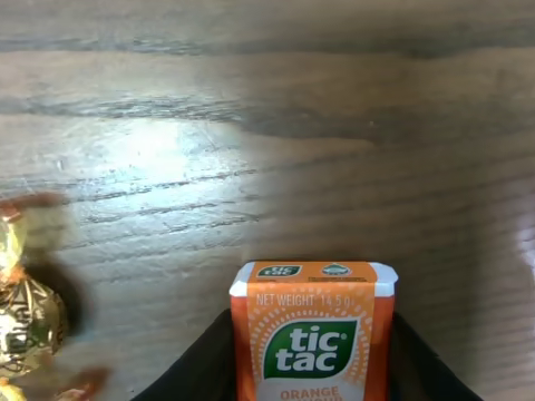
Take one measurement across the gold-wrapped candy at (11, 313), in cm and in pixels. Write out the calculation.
True span ≈ 4.2 cm
Endpoints: (11, 205), (11, 377)
Apparent span = 377 − 205 = 172 px
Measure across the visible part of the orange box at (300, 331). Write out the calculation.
True span ≈ 3.5 cm
Endpoints: (235, 331), (389, 331)
Apparent span = 389 − 235 = 154 px
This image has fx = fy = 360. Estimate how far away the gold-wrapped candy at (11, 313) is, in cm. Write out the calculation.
Depth = focal length × true span ÷ apparent span = 360 × 4.2 ÷ 172 = 8.8 cm
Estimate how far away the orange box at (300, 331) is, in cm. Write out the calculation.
Depth = focal length × true span ÷ apparent span = 360 × 3.5 ÷ 154 = 8.2 cm
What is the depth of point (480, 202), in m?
0.097
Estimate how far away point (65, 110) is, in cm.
8.4
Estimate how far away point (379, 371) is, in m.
0.076
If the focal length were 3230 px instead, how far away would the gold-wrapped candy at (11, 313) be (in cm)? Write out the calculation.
Depth = focal length × true span ÷ apparent span = 3230 × 4.2 ÷ 172 = 78.9 cm
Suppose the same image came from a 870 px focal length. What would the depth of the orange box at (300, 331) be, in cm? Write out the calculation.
Depth = focal length × true span ÷ apparent span = 870 × 3.5 ÷ 154 = 19.8 cm
